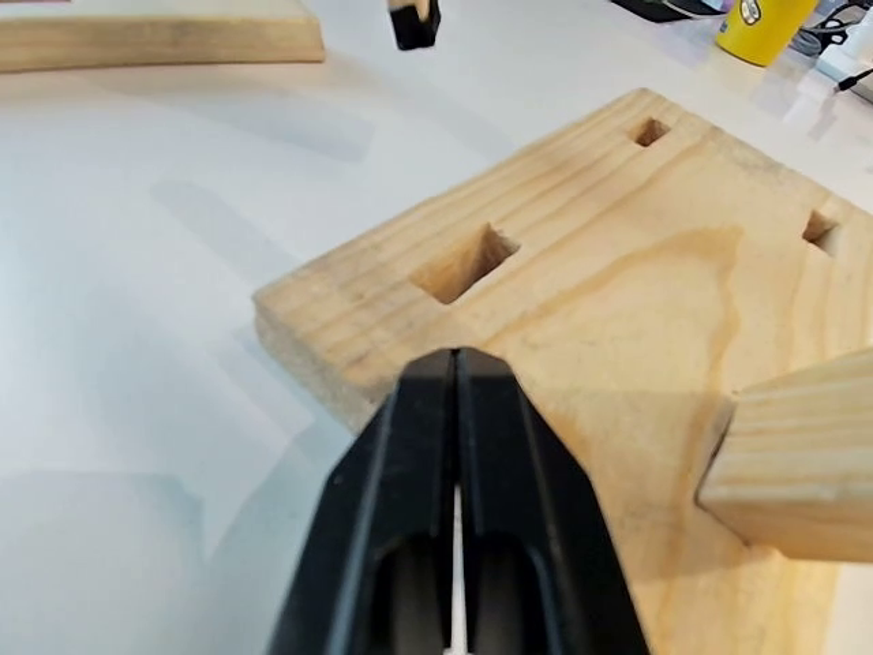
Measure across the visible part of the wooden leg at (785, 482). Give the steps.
Physical size ≈ 4.2 cm
Edge pixels: (785, 377), (785, 554)
Size in pixels = 554 - 377 = 177 px
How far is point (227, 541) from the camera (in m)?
0.103
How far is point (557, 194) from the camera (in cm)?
15.9
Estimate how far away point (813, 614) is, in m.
0.092
